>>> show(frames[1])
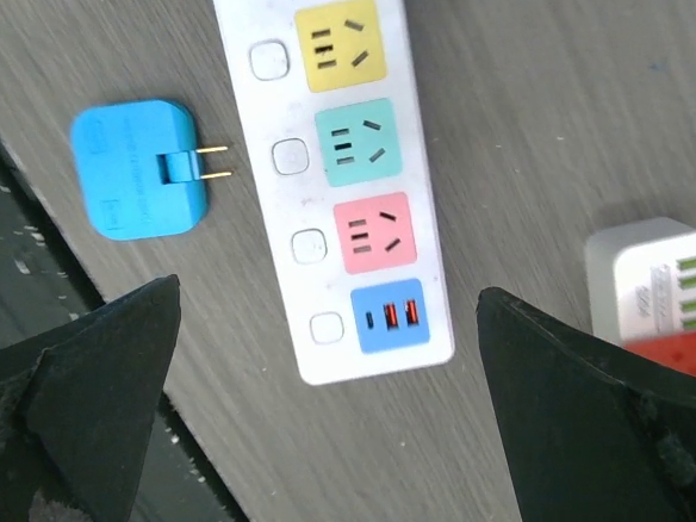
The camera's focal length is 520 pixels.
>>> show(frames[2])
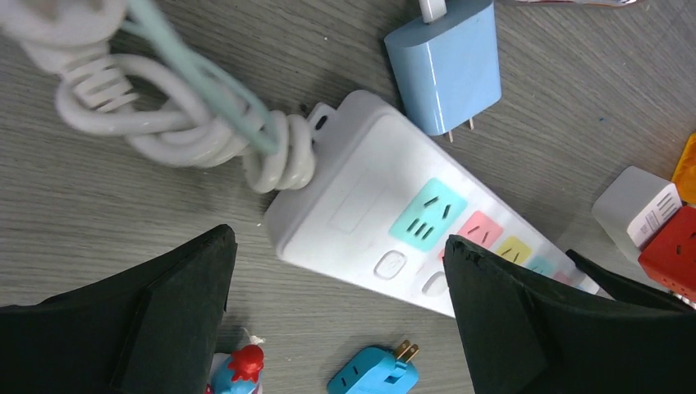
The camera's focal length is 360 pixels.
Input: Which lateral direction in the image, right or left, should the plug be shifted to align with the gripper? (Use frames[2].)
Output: left
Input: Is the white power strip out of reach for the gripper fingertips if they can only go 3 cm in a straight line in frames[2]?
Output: No.
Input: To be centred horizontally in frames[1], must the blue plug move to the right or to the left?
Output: right
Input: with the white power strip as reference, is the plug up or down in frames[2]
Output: up
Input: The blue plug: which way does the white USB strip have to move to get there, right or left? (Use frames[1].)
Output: left
